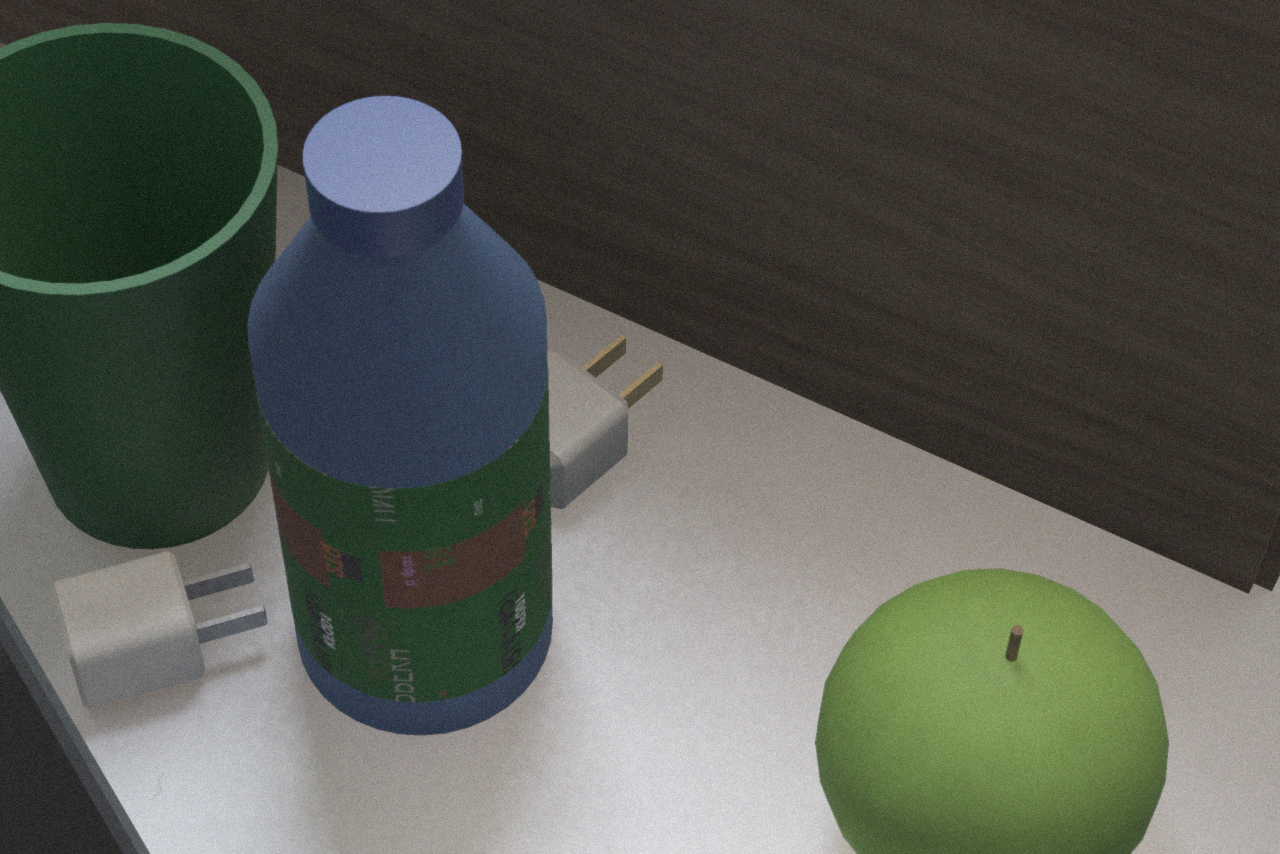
distance camera the bottle at (406, 430)
(in millimeters) Digits only.
520
distance camera the charger at (142, 625)
(in millimeters) Digits only.
600
distance camera the cup at (163, 341)
(in millimeters) Digits only.
569
distance camera the point at (1121, 517)
(in millimeters) Digits only.
643
distance camera the point at (1214, 415)
(in millimeters) Digits only.
599
distance camera the point at (330, 630)
(in millimeters) Digits only.
587
From the camera, how far is the point at (507, 633)? (in millimeters) Digits only.
593
Report the depth value at the point at (16, 133). (in millimeters) Digits only.
603
